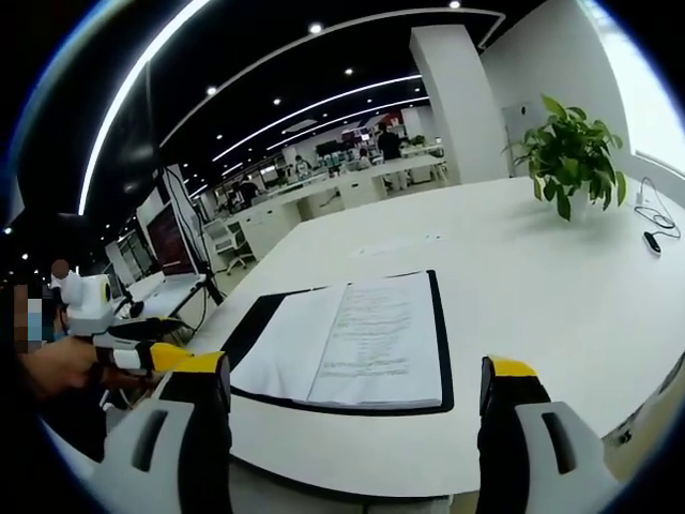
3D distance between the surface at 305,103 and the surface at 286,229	11.7 ft.
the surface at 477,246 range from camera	1.6 ft.
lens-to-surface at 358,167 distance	12.8 ft.
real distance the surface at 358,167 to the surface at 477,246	12.5 ft.
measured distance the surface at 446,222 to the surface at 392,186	13.9 ft.
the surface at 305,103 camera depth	13.7 ft.
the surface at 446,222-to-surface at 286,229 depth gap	6.7 ft.
